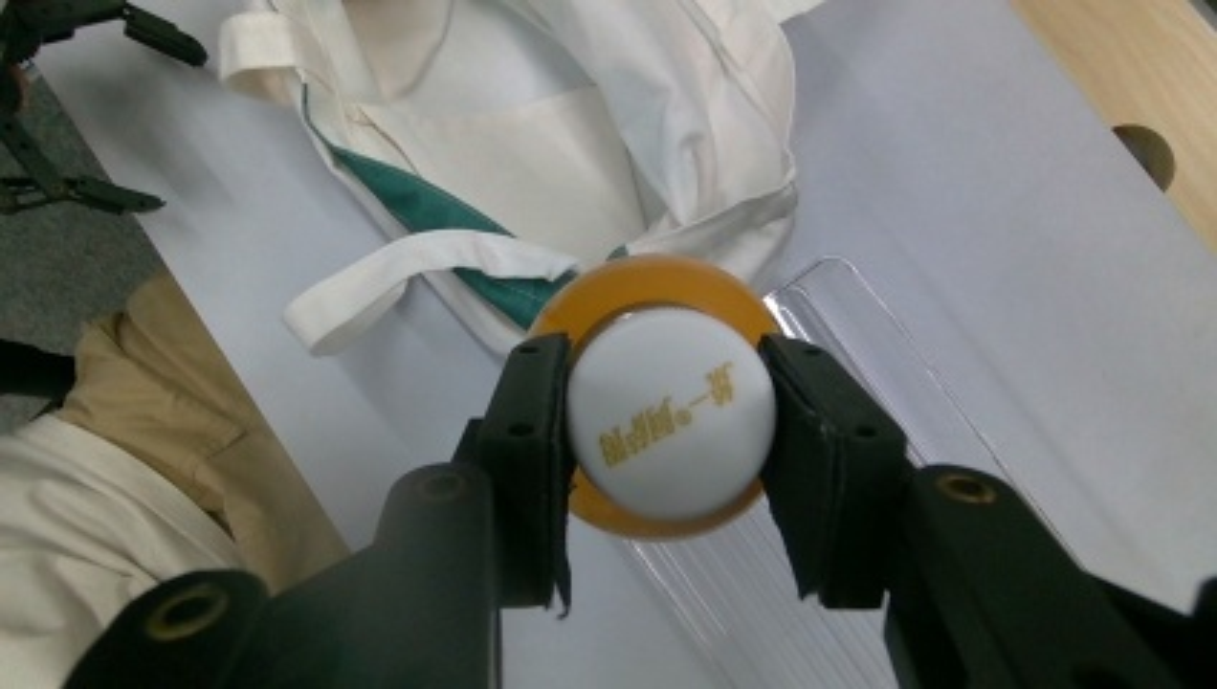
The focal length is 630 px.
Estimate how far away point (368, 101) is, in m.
0.322
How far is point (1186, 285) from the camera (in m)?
0.342
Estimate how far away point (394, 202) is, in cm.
28.5
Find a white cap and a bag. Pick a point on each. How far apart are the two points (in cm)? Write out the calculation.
White cap: pixel (670, 388), depth ≈ 8.8 cm
Bag: pixel (552, 136), depth ≈ 36.3 cm
Gap across the image ≈ 13.3 cm
Depth gap = 36.3 - 8.8 = 27.5 cm
Straight-line distance = sqrt(gap across the image^2 + depth gap^2) = sqrt(13.3^2 + 27.5^2) = 30.5 cm
